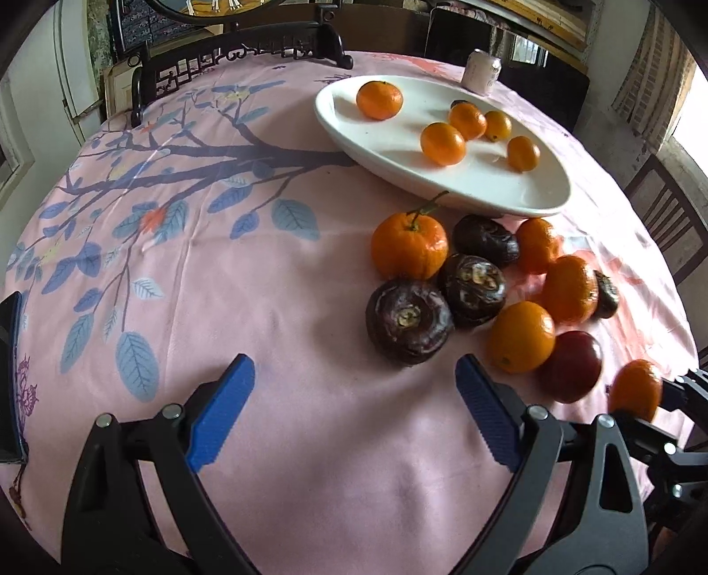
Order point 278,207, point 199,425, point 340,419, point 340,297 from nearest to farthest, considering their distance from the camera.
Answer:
point 199,425
point 340,419
point 340,297
point 278,207

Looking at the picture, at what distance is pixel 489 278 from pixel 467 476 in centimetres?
10.2

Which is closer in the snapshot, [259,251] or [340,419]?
[340,419]

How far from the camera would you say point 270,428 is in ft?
0.336

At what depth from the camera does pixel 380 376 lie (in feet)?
0.395

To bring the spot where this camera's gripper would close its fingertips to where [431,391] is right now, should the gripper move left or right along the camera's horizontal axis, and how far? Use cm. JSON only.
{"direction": "right", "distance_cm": 3.7}

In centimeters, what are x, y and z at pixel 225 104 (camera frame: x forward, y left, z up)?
(26.6, 16.4, 22.6)

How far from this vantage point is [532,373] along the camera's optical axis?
0.123 m

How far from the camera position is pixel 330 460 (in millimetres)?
97

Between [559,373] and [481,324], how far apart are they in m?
0.052

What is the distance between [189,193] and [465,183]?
0.219m

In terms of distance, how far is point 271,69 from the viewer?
0.356m

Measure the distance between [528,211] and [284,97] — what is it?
0.961 feet

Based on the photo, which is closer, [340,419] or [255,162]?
[340,419]

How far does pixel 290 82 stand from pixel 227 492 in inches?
17.09

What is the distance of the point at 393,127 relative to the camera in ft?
0.770

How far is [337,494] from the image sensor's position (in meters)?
0.089

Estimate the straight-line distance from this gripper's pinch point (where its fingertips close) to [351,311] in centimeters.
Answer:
2.0

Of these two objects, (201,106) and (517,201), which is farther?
(201,106)

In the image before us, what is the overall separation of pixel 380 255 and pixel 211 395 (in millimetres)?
99

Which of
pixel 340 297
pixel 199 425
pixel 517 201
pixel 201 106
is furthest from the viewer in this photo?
pixel 201 106

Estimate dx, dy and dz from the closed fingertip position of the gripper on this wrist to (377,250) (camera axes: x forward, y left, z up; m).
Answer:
(0.005, -0.012, 0.050)

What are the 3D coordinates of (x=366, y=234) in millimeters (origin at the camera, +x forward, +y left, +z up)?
(164, -7, 28)

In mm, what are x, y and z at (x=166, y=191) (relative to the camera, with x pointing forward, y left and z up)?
(176, 155, 73)

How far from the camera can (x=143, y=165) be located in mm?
199

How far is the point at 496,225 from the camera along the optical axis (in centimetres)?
15.7

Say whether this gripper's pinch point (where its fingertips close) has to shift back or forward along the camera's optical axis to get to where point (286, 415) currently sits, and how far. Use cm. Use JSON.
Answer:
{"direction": "back", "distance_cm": 2.4}
